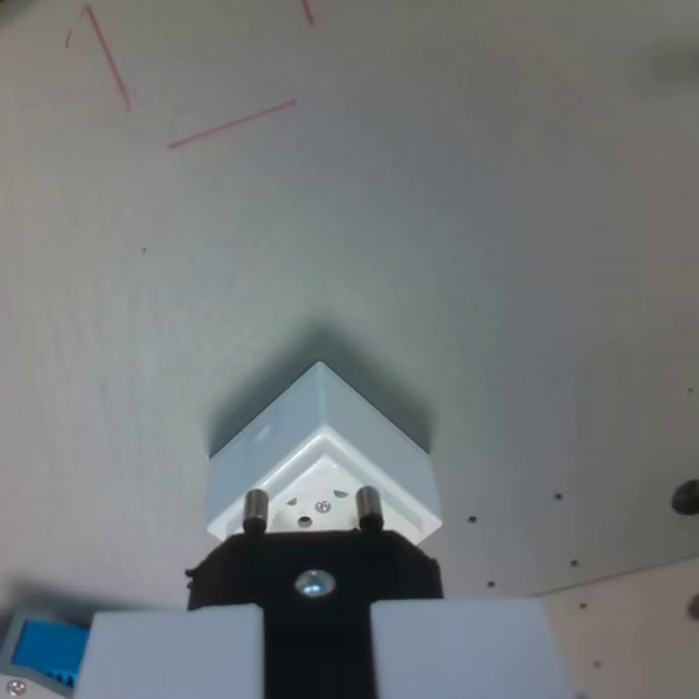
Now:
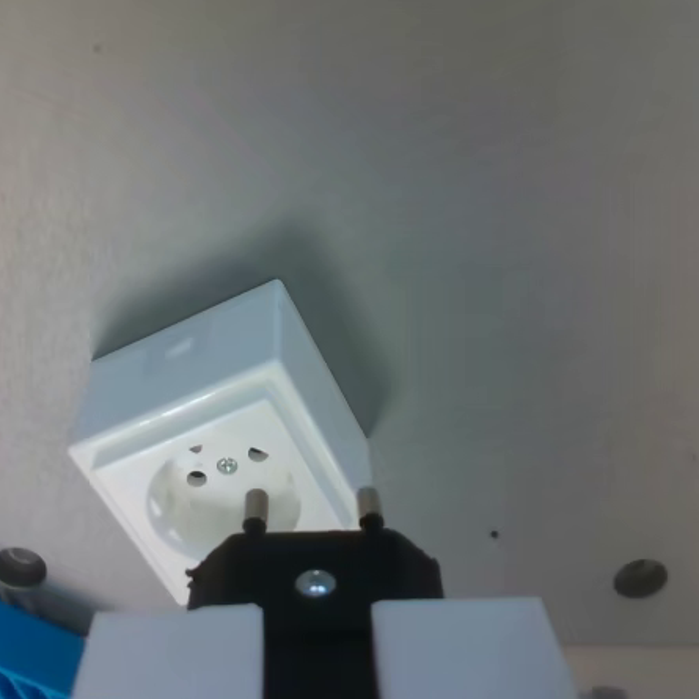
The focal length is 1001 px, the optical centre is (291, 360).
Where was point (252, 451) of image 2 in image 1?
[335, 492]
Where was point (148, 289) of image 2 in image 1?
[231, 397]
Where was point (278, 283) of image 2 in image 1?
[320, 364]
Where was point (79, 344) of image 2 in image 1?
[196, 450]
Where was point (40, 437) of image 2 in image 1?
[192, 523]
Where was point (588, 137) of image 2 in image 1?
[503, 192]
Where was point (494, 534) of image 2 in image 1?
[557, 495]
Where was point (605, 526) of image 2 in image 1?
[645, 466]
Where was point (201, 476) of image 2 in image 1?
[307, 519]
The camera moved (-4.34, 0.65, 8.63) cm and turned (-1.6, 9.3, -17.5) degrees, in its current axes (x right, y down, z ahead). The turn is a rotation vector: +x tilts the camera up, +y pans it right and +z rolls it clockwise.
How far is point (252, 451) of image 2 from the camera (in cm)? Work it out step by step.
In image 1: (335, 492)
Lens distortion: small
Corrected for the turn = (335, 492) rotated by (1.6, -9.3, 17.5) degrees = (137, 447)
Disparity in x = 137 - 252 = -115 px
Pixels from centre = 137 - 291 = -154 px
Depth = (focal length * move right - pixels from centre * move ahead) / disparity = (1001 * (-4.34) - (-154) * 8.63) / (-115) = (-4344.34 - (-1329.02)) / (-115) = -3015.32 / (-115) = 26.2 cm
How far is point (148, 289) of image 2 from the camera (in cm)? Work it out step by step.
In image 1: (231, 397)
Lens distortion: small
Corrected for the turn = (231, 397) rotated by (1.6, -9.3, 17.5) degrees = (63, 325)
Disparity in x = 63 - 148 = -85 px
Pixels from centre = 63 - 291 = -228 px
Depth = (focal length * move right - pixels from centre * move ahead) / disparity = (1001 * (-4.34) - (-228) * 8.63) / (-85) = (-4344.34 - (-1967.64)) / (-85) = -2376.7 / (-85) = 28.0 cm
